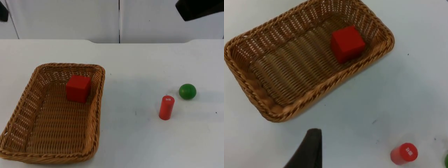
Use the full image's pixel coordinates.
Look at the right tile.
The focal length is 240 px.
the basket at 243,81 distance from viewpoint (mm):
421
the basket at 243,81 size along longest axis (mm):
297
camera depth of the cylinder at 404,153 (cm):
37.8
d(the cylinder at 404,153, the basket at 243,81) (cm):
29.0
